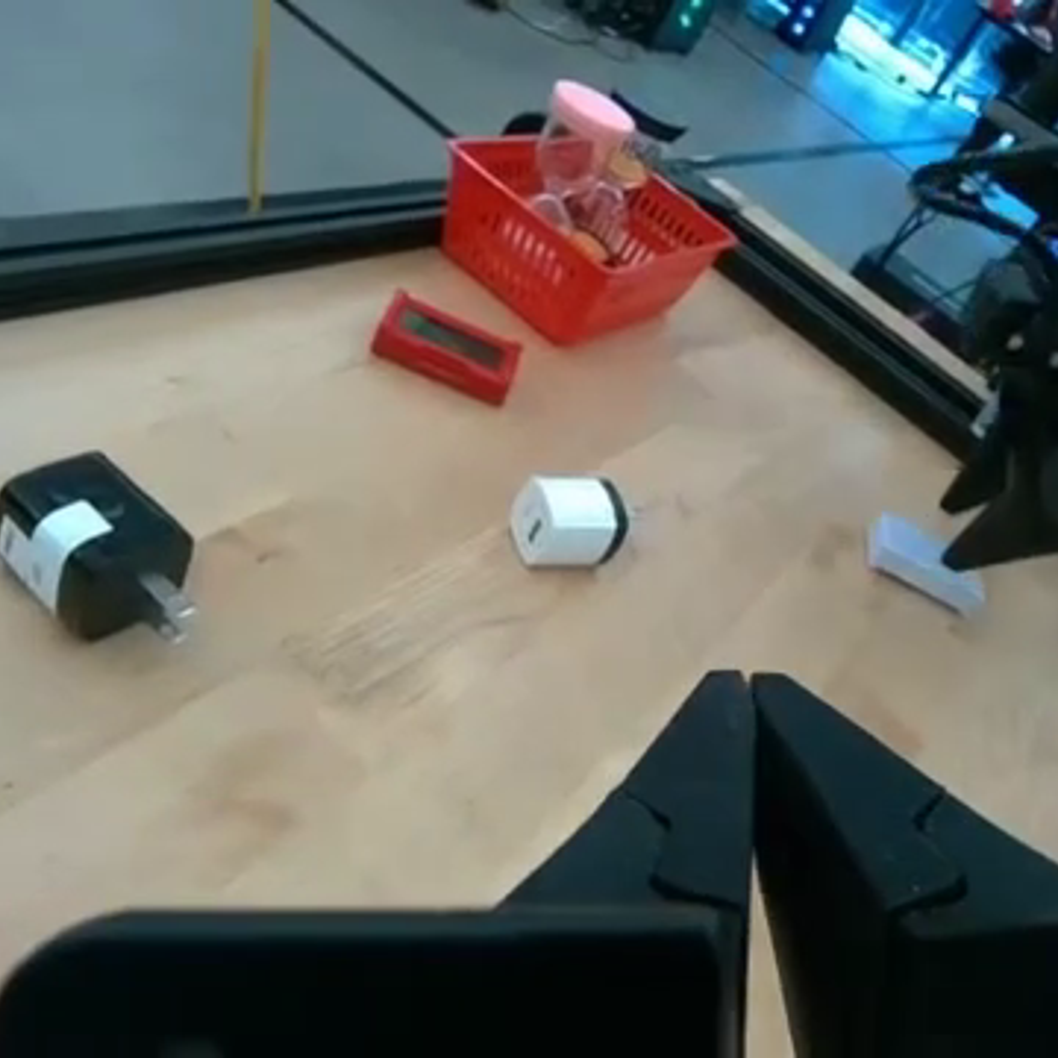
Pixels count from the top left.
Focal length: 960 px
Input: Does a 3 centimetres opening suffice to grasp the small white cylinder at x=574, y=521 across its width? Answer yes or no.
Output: no
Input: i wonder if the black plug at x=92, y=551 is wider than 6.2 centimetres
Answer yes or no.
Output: no
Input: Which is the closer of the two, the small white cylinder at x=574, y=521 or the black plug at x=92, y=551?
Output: the black plug
